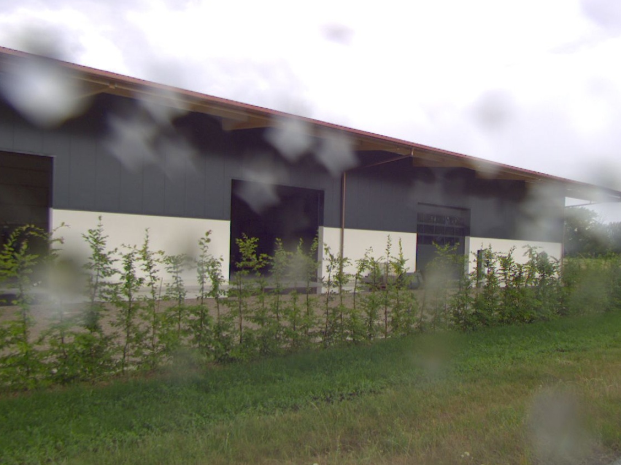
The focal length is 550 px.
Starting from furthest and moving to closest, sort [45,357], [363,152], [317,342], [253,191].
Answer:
[253,191] > [363,152] > [317,342] > [45,357]

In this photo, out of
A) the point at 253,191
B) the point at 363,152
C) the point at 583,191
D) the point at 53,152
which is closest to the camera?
the point at 53,152

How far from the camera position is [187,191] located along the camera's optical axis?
2525 cm

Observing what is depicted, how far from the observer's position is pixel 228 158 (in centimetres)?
2664

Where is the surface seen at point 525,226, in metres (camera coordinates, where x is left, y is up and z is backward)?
(-17.43, 0.48, -43.98)

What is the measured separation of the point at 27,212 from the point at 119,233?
2194 cm

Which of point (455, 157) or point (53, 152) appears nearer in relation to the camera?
point (53, 152)

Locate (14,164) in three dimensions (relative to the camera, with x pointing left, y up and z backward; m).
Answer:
(21.53, 4.74, -40.57)

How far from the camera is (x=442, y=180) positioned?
37069mm

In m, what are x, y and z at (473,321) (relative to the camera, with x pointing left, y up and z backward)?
(-3.44, -1.82, -11.39)

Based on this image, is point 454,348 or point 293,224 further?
point 293,224

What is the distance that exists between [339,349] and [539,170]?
30.8 metres

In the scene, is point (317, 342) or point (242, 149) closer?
point (317, 342)

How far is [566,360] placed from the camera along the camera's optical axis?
8.71m

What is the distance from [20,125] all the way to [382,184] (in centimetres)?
1972

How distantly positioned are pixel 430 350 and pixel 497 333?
2.38 m

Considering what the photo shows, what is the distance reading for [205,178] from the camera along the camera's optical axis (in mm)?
25815

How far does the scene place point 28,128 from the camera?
69.4 ft

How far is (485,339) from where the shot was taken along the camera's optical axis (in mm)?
10562

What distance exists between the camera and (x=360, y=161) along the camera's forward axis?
106ft

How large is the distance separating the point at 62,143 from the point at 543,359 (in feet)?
64.0

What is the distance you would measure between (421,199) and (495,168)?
567cm

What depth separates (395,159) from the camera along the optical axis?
3410 centimetres
